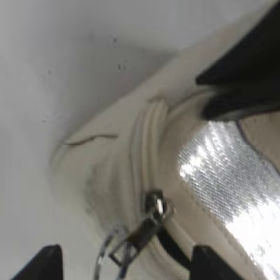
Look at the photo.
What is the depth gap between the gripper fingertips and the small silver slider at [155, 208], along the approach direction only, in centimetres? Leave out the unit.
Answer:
1.3
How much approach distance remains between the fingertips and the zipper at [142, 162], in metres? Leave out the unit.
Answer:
0.020
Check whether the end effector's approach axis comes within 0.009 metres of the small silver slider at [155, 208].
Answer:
No.
